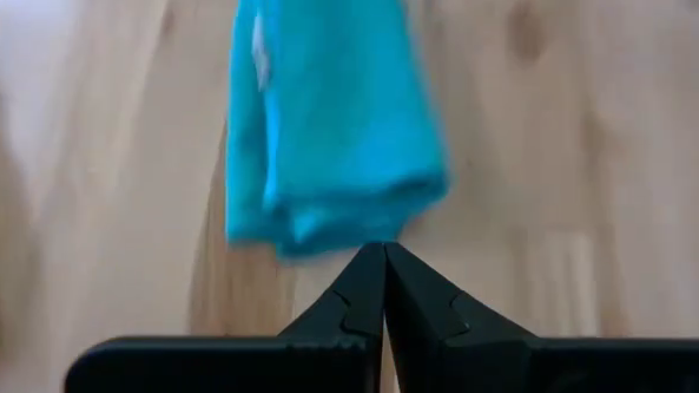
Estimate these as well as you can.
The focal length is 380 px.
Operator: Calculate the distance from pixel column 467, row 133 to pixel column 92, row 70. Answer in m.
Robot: They're about 0.193 metres apart.
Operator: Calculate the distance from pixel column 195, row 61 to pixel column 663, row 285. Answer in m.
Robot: They're about 0.253 metres apart.
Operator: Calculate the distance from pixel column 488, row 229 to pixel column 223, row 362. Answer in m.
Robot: They're about 0.163 metres apart.
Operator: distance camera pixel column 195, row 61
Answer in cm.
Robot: Approximately 19.7 centimetres.
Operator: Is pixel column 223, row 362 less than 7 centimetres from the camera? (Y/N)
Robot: Y.
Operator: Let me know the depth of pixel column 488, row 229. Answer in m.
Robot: Somewhere near 0.179 metres.
